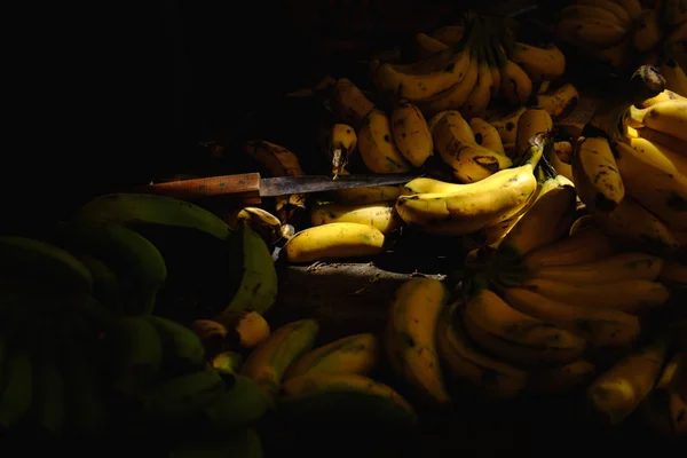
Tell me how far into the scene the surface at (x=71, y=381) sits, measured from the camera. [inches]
27.3
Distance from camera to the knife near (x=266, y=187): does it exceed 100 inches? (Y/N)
N.
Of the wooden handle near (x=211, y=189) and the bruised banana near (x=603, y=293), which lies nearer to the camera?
bruised banana
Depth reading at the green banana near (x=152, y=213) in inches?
34.9
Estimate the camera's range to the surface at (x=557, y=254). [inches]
33.4
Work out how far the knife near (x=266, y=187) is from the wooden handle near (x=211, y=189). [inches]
2.6
